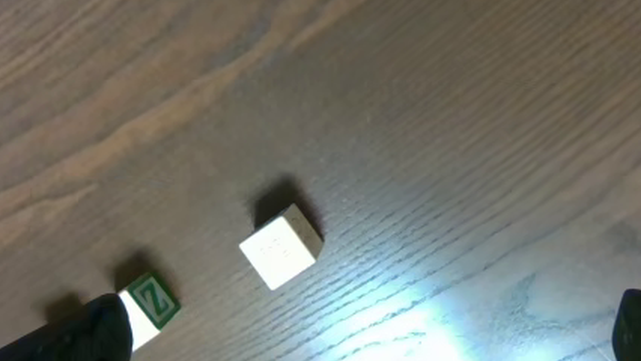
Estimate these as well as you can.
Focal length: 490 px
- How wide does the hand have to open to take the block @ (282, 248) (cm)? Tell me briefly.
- Something like 3.7 cm.
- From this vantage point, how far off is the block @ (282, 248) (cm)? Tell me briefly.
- Roughly 25.4 cm.
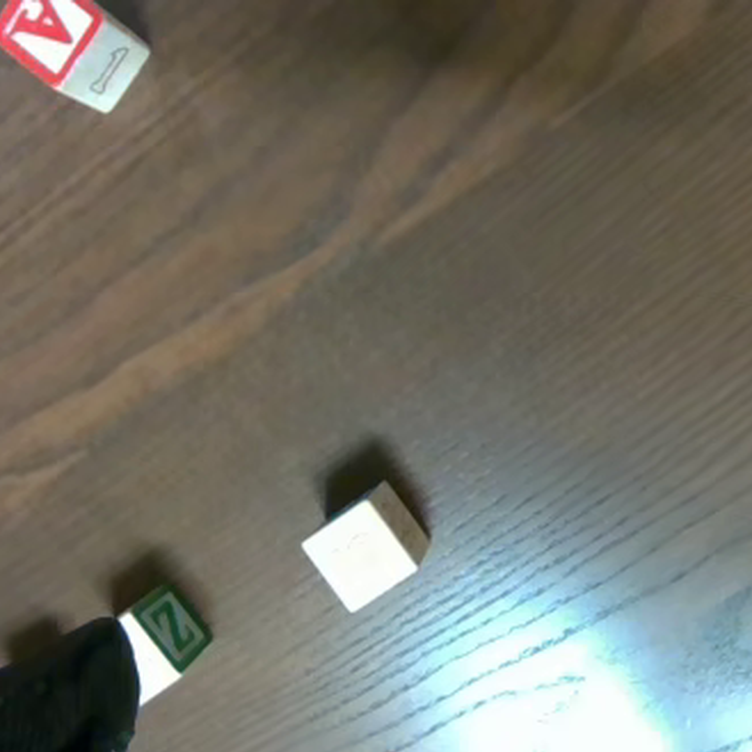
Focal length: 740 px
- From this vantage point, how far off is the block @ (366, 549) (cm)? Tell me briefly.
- Roughly 25.4 cm.
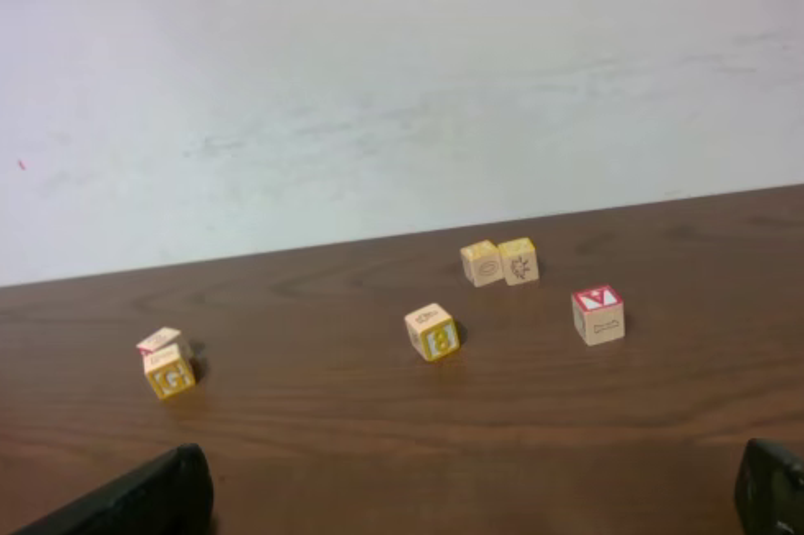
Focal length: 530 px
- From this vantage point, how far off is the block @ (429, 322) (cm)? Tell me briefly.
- Roughly 41.0 cm.
